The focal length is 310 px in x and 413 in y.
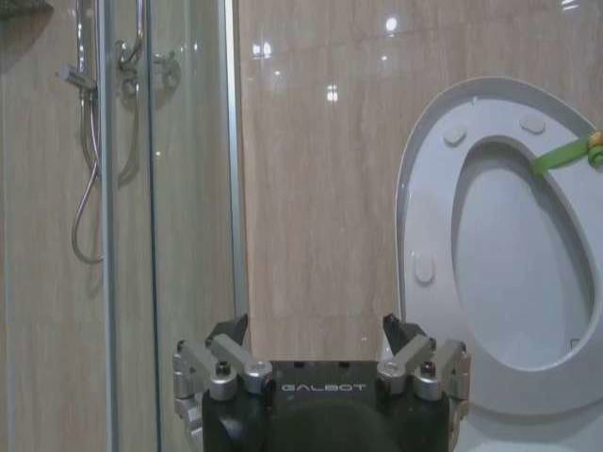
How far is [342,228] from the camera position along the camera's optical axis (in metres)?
0.875

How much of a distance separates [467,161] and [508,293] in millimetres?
190

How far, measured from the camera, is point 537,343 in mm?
511

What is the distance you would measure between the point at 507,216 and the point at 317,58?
62.4 cm

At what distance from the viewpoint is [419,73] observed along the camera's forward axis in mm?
859

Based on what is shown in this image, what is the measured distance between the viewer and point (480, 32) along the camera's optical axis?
2.736 ft

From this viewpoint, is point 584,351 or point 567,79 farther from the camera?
point 567,79

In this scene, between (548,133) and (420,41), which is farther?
(420,41)

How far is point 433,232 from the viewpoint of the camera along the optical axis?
0.519 meters

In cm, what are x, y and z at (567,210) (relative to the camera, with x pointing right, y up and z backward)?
(44.0, 3.2, -50.1)

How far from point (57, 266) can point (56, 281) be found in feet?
0.108

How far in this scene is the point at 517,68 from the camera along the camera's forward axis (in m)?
0.809

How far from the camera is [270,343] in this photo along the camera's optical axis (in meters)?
0.896

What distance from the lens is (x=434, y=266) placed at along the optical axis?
1.646 ft

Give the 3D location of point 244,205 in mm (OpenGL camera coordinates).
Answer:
(-180, 66, -921)

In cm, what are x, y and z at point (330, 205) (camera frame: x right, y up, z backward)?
(7.5, 6.3, -88.6)

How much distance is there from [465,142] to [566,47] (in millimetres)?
524

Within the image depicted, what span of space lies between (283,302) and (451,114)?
569 mm

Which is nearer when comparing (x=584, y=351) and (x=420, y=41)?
(x=584, y=351)

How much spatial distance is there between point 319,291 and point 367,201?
237mm

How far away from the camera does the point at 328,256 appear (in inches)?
34.55
